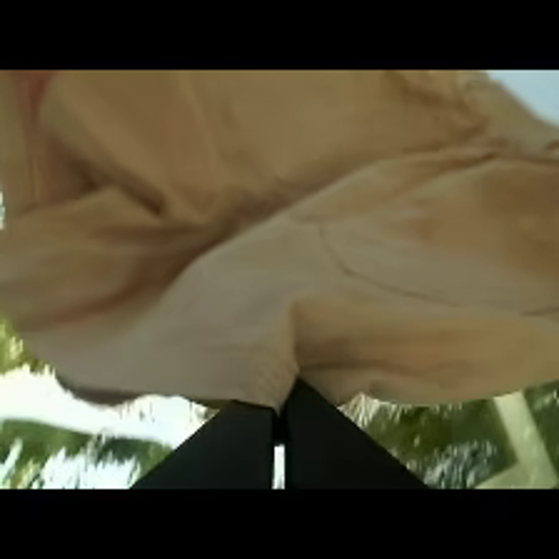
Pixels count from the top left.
The camera depth at the spot at column 555, row 116 is 60.4 cm.
